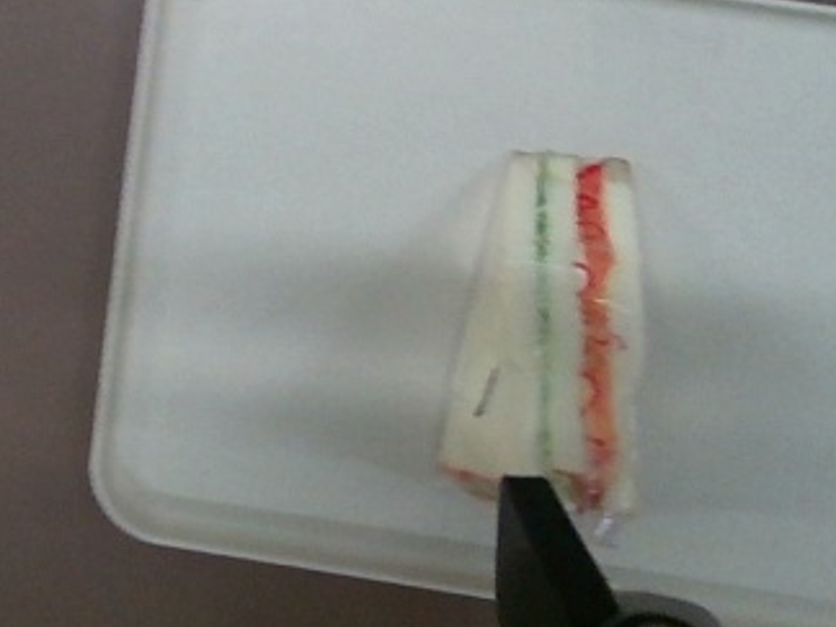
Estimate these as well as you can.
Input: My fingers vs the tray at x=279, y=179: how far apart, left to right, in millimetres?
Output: Looks like 11 millimetres to the right.
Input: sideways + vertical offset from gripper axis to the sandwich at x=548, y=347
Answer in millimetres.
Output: Go 124 millimetres to the right and 66 millimetres down.
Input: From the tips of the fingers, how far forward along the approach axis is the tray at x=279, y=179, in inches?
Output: 10.4 inches.
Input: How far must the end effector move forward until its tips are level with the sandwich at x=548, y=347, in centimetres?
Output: 24.9 centimetres in the pointing direction.
